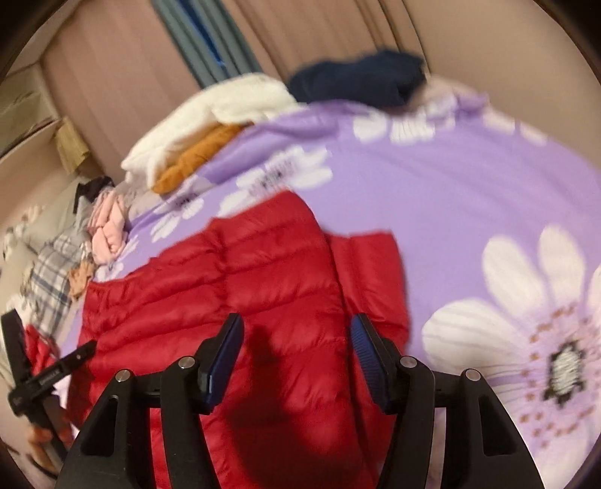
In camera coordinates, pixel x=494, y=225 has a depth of 147 millimetres.
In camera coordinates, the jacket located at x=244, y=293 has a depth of 152 millimetres.
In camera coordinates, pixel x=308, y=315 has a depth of 132 millimetres.
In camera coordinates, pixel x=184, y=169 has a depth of 467 millimetres.
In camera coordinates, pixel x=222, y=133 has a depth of 437 millimetres.
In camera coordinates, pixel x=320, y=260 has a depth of 154 millimetres.
